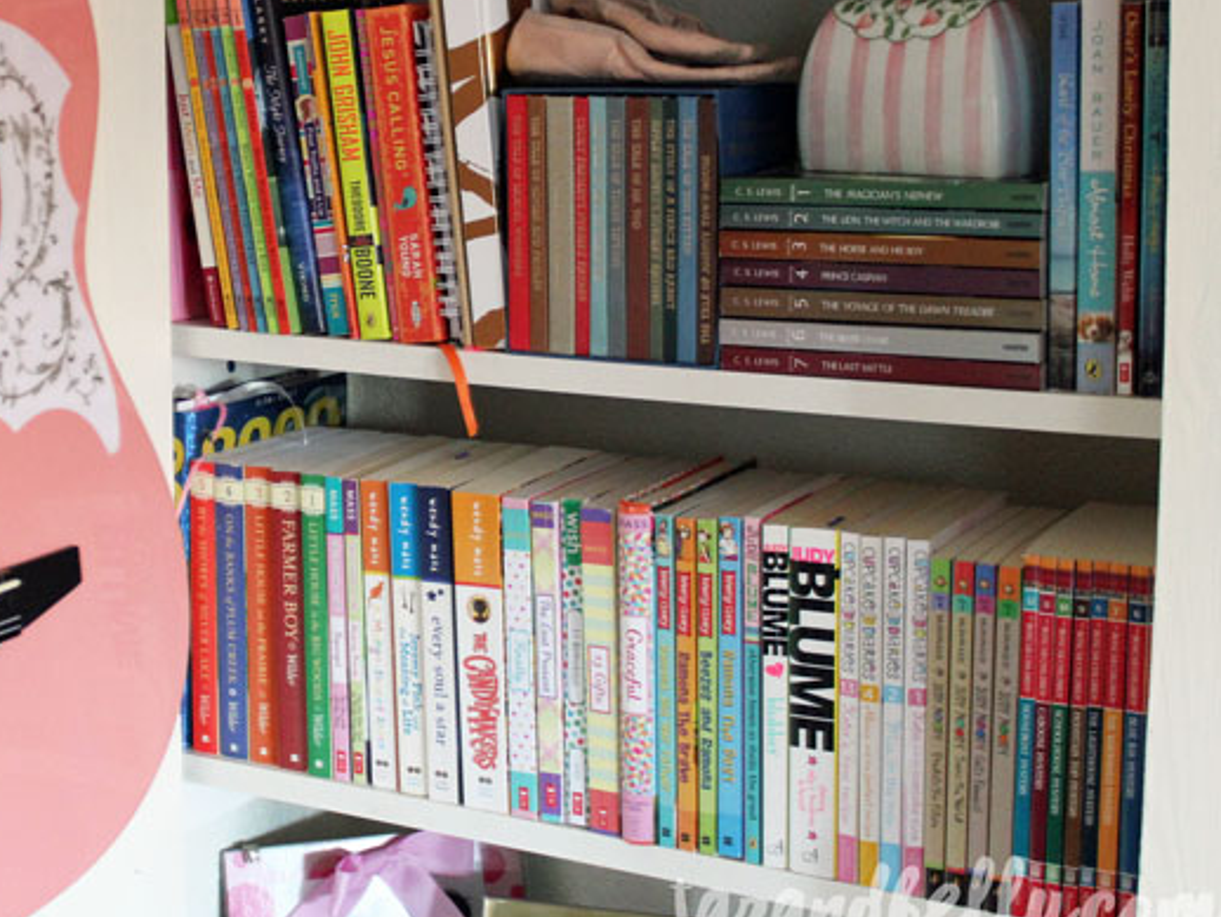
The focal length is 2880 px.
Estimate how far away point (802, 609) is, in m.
1.634
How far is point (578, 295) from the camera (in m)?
1.676
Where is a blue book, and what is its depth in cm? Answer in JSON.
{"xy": [1151, 206], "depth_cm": 149.1}
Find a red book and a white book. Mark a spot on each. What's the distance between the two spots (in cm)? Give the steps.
Red book: at (1130, 199), depth ≈ 150.1 cm
White book: at (894, 710), depth ≈ 161.2 cm
Difference across the image ≈ 29.9 cm
Depth difference = 161.2 − 150.1 = 11.1 cm
Straight-line distance = √(difference across the image² + depth difference²) = √(29.9² + 11.1²) = 31.9 cm
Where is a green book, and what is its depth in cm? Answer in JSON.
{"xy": [885, 192], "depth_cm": 156.9}
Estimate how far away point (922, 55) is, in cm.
158.0
